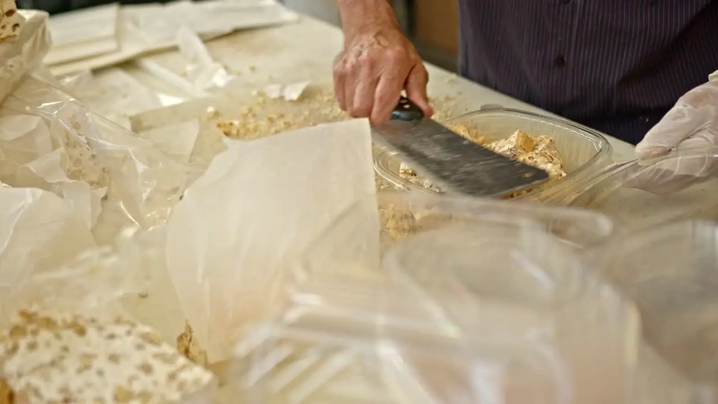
<question>What would a ruler say the clear glass dish at pixel [501, 127] is, lengthwise in centimeters? Leave out the unit.</question>
<answer>22.8</answer>
<question>Give me the depth of the wax paper sheet at pixel [260, 223]. (in centimeters) Leave out the unit.</question>
<answer>74.3</answer>
<question>What distance is the large knife from the camera at in centimeters? Leave out the unit.</question>
<answer>85.5</answer>
<question>camera to the clear glass dish at pixel [501, 127] distance pls
(in centimeters) Leave out the unit.</question>
<answer>99.5</answer>
<question>Length of the straight line joining the clear glass dish at pixel [501, 127] and the clear plastic container at pixel [392, 365] in centimeters? Leave out the unit.</question>
<answer>43.5</answer>
